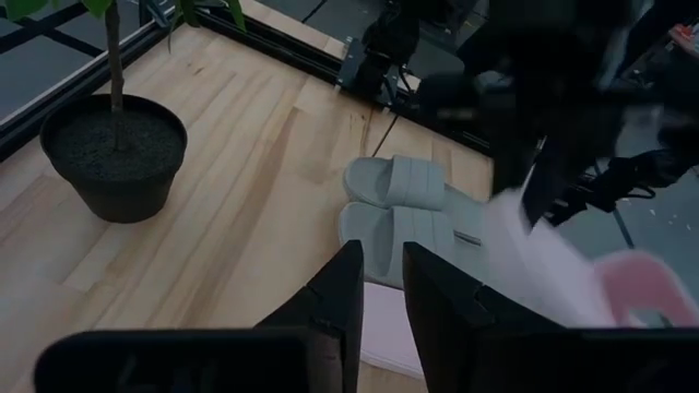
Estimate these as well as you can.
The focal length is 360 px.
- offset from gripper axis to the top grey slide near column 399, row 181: right 5.0 cm and down 8.0 cm
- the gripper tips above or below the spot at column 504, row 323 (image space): above
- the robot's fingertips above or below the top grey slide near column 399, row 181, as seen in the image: below
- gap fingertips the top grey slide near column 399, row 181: 36.0 cm
